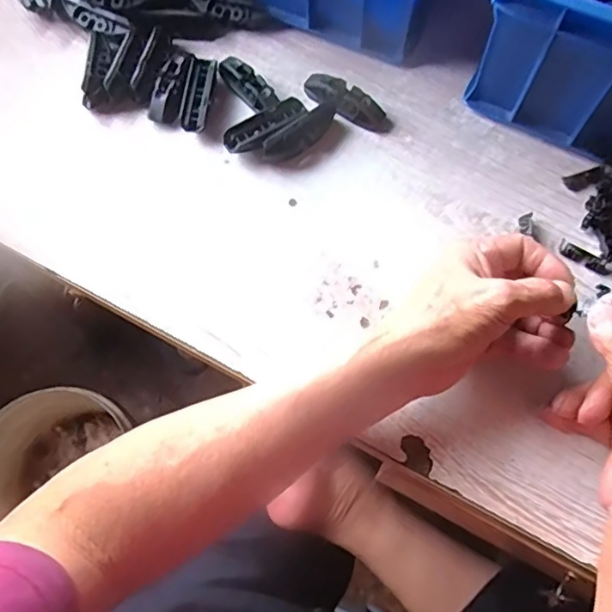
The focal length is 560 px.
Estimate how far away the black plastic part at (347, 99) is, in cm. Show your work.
Edge pixels: (307, 78), (390, 125)
True span: about 7.8 cm
Span in pixels = sqrt((390 - 307)^2 + (125 - 78)^2) = 95 px
Distance = focal length * true span / span in pixels = 560 * 7.8 / 95 = 46.0 cm
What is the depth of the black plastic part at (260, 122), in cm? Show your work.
Edge pixels: (226, 148), (304, 106)
True span: about 7.2 cm
Span in pixels = sqrt((304 - 226)^2 + (148 - 106)^2) = 89 px
Distance = focal length * true span / span in pixels = 560 * 7.2 / 89 = 45.3 cm
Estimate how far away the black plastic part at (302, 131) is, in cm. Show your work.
Edge pixels: (262, 158), (335, 111)
True span: about 6.9 cm
Span in pixels = sqrt((335 - 262)^2 + (158 - 111)^2) = 87 px
Distance = focal length * true span / span in pixels = 560 * 6.9 / 87 = 44.4 cm
